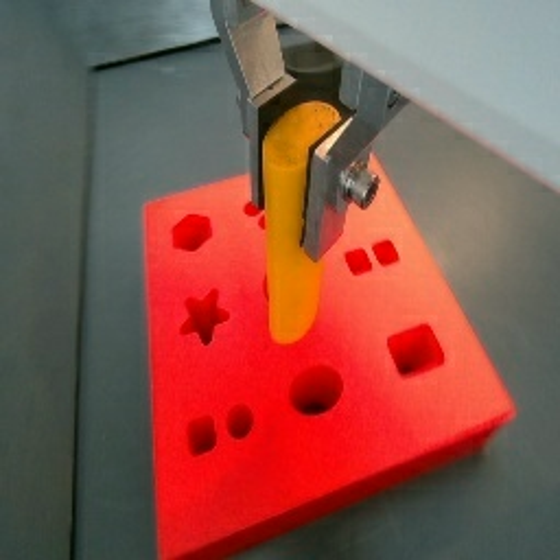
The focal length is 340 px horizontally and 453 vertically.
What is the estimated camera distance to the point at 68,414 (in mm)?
271

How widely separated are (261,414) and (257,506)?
0.042 m

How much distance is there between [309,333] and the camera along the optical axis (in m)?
0.252

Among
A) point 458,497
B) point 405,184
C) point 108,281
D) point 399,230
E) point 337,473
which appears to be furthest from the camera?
point 405,184

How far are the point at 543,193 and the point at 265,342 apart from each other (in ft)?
1.167

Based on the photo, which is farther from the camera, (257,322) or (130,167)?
(130,167)

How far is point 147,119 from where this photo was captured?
1.583 feet

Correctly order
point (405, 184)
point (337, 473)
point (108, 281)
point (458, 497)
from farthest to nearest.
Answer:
point (405, 184)
point (108, 281)
point (458, 497)
point (337, 473)

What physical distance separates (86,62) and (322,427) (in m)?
0.582

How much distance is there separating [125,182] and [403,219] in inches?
12.68

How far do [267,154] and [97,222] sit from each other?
0.329 metres

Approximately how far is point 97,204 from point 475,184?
1.451ft

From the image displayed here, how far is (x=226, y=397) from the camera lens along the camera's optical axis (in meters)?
0.231

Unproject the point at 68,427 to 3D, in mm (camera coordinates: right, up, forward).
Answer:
(-161, -86, 267)

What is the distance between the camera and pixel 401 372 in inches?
11.01

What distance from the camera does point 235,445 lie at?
0.708 ft

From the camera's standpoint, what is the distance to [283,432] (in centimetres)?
21.9

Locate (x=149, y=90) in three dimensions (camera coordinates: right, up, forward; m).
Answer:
(-0.189, 0.220, 0.520)

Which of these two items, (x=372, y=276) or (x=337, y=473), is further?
(x=372, y=276)

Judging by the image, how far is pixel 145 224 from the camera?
312 mm

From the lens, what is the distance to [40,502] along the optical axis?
0.230 meters

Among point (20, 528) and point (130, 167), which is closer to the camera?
point (20, 528)

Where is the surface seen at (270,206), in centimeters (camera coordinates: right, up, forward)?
(-0.1, 2.2, 13.5)
